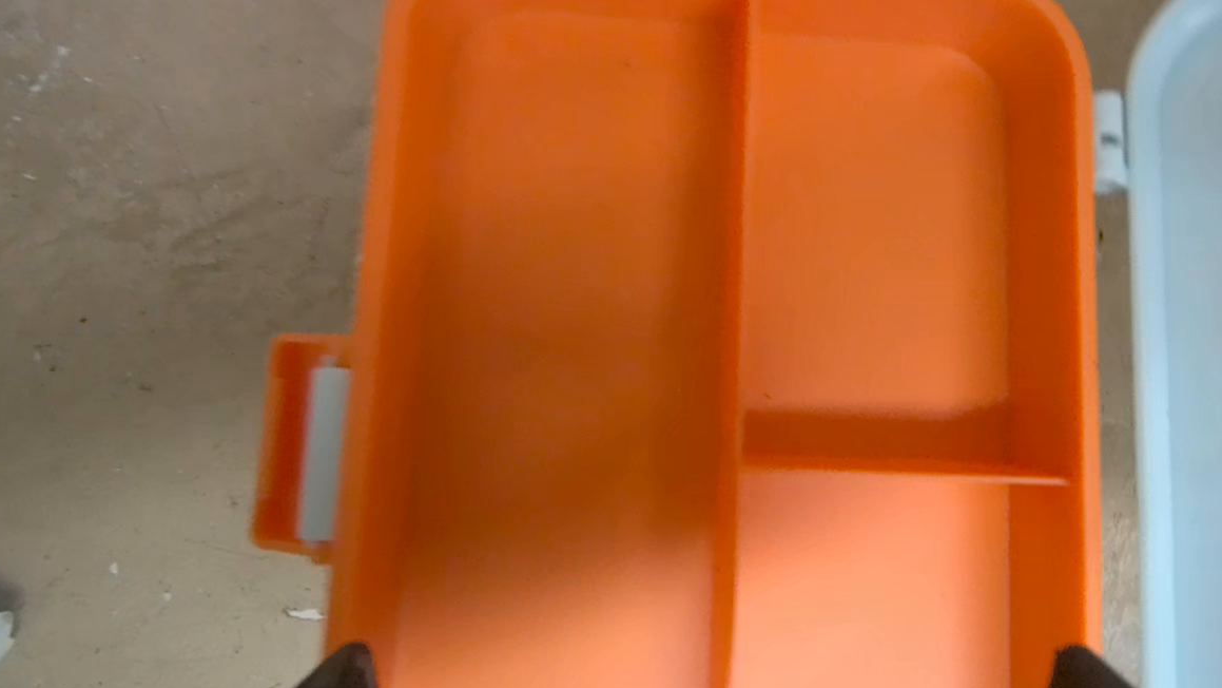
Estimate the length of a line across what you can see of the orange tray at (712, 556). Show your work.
Real size ≈ 18.8 cm
Opposite edges: (268, 424), (1096, 424)
Size in pixels = 1096 − 268 = 828 px
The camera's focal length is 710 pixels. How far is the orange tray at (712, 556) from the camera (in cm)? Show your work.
Depth = focal length × real size ÷ size in pixels = 710 × 18.8 ÷ 828 = 16.1 cm
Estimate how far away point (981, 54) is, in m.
0.181
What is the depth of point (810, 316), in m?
0.174
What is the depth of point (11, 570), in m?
0.246
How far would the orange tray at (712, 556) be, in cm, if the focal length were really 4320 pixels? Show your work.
Depth = focal length × real size ÷ size in pixels = 4320 × 18.8 ÷ 828 = 98.1 cm
